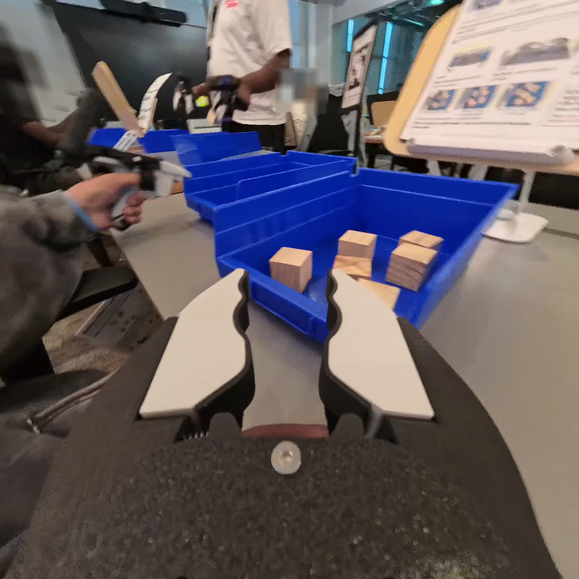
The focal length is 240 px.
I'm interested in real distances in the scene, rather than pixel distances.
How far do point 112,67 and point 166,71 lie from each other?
1.936 ft

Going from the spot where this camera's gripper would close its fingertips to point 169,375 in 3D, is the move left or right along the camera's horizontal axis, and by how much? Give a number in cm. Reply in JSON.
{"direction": "left", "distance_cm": 3.4}

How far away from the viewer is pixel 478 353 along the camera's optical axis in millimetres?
217

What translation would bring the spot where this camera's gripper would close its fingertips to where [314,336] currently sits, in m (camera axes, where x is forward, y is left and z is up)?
(0.057, -0.021, -0.048)

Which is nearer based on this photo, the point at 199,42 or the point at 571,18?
the point at 571,18

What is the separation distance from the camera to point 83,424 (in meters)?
0.058

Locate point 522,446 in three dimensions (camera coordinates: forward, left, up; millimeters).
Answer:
(155, -149, -101)

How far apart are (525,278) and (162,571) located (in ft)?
1.389

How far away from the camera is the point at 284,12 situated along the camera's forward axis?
103.2 centimetres

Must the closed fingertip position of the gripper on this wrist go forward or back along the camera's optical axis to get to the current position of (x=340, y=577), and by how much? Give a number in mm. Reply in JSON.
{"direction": "back", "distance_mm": 107}

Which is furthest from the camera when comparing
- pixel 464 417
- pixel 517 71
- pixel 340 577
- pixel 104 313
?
pixel 104 313

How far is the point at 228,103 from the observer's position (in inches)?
39.09

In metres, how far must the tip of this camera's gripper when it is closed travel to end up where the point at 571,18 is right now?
0.521

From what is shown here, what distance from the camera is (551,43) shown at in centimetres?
32.1

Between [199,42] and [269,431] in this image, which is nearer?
[269,431]

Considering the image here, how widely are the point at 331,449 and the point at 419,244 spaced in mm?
310

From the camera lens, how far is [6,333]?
26.6 cm

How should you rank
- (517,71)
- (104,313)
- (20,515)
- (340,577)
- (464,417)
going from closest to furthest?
(340,577) < (464,417) < (20,515) < (517,71) < (104,313)

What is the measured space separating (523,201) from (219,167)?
566 millimetres

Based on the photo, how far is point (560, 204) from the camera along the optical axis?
1.187 meters

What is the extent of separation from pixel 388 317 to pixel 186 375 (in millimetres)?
72

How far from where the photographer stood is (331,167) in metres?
0.450

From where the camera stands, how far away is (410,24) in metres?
4.766

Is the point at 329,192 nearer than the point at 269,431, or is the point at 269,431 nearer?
the point at 269,431

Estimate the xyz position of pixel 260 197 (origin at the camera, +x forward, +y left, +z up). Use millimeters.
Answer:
(282, 33, 107)

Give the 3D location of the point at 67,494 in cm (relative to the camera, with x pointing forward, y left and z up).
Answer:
(4.7, 4.3, -4.0)

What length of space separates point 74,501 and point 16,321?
350 millimetres
